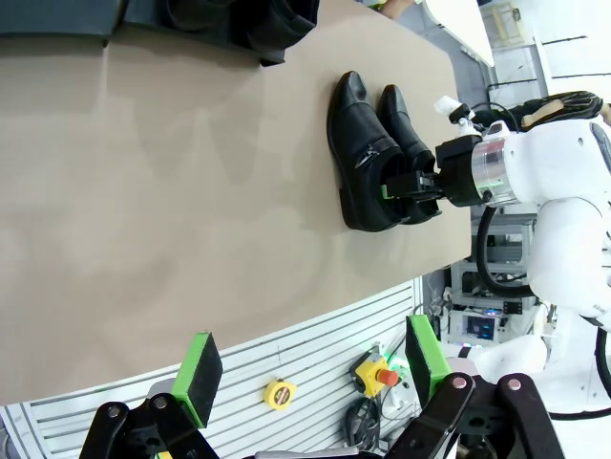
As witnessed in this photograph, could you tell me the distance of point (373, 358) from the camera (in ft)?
2.598

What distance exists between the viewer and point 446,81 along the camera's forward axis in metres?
0.841

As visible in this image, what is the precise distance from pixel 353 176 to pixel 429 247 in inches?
13.05

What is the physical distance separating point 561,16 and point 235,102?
13.207 ft

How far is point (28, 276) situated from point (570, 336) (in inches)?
117.02

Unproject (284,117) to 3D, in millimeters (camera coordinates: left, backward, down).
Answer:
(33, -492, -174)

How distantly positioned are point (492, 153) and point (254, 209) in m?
0.314

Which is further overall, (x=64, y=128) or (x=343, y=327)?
(x=343, y=327)

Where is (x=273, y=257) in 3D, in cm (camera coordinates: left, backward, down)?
(4.7, -48.2, 3.1)

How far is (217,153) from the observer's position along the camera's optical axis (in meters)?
0.423

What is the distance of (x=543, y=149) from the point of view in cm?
31.2

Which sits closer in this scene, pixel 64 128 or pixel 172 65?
pixel 64 128

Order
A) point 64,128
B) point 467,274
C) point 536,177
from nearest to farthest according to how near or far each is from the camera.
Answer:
point 64,128, point 536,177, point 467,274

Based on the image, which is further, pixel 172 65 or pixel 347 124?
pixel 347 124

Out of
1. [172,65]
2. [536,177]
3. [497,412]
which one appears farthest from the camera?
[172,65]

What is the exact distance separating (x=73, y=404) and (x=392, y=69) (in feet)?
2.831

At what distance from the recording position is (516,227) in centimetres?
215.0

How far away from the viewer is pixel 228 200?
435 mm

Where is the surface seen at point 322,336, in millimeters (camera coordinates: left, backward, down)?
(-32, -735, 219)

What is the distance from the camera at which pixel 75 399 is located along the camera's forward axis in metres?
0.405

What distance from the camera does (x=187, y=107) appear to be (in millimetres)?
393

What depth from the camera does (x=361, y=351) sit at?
2.693 ft

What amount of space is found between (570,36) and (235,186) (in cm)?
394.4
